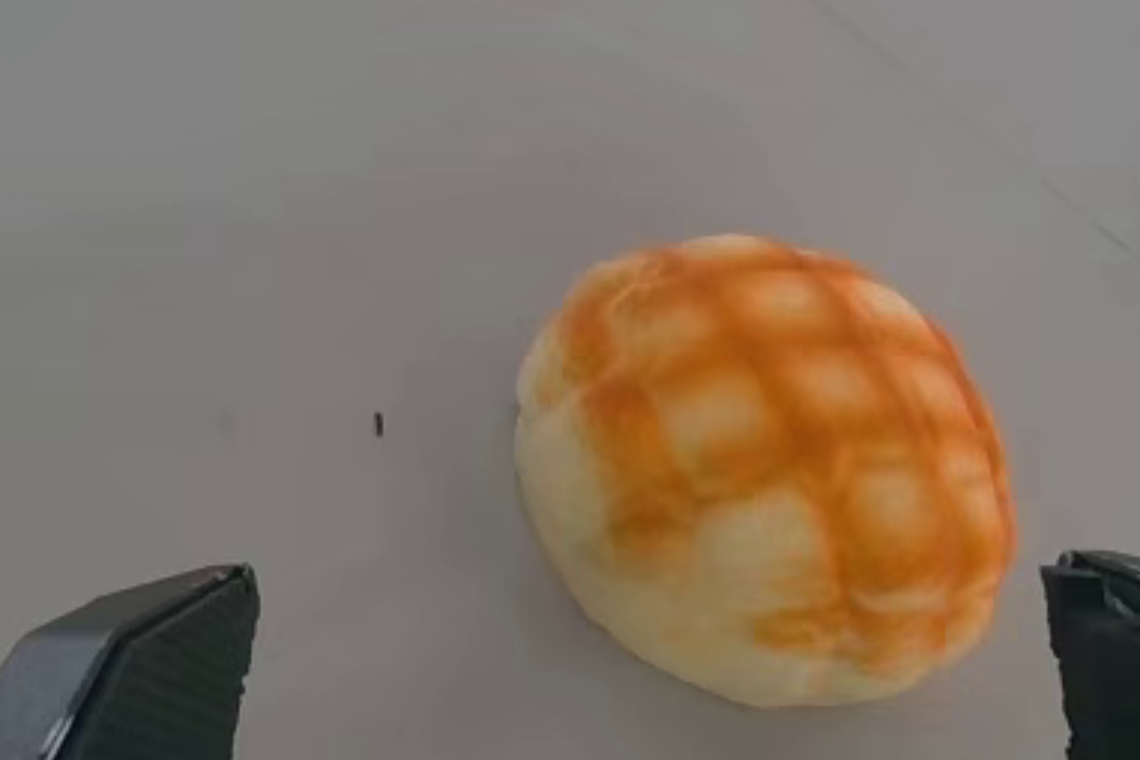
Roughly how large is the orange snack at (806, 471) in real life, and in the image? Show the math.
True size ≈ 8.5 cm
Opposite edges: (519, 471), (1003, 471)
Size in the image = 1003 − 519 = 484 px
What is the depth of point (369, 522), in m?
0.207
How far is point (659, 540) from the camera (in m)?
0.188
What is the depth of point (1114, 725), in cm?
8.7
